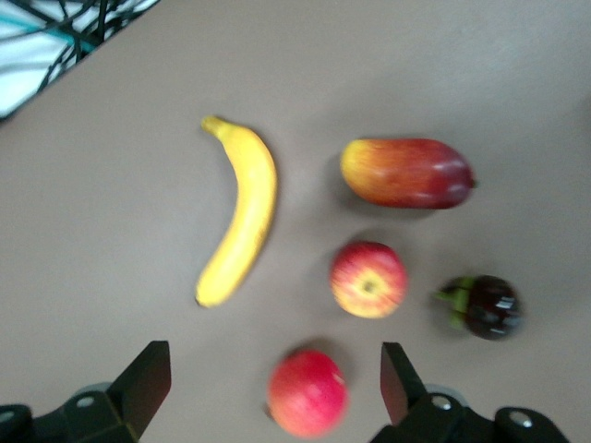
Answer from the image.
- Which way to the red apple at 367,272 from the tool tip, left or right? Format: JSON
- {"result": "right"}
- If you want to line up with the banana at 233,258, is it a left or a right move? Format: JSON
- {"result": "left"}
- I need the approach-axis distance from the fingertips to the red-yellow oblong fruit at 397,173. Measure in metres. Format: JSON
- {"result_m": 0.153}
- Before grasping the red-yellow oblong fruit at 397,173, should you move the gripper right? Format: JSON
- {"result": true}
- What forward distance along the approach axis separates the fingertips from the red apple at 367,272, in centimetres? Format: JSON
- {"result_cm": 15.1}
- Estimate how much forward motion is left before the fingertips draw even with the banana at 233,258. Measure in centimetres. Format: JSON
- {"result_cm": 18.3}
